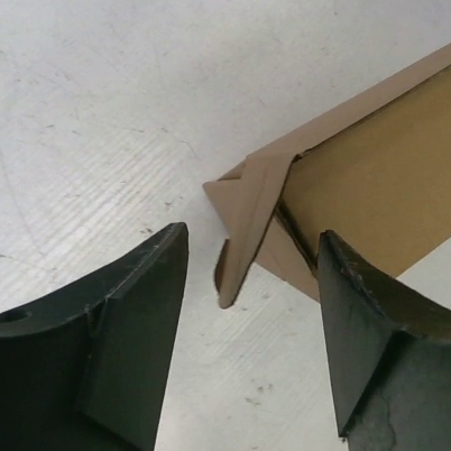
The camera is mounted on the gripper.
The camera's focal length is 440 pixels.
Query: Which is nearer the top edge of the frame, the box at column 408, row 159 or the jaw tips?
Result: The box at column 408, row 159
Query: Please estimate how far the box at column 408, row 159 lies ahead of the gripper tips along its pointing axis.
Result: 2.0 in
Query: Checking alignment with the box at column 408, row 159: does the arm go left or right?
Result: Right
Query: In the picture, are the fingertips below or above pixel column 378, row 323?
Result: Above
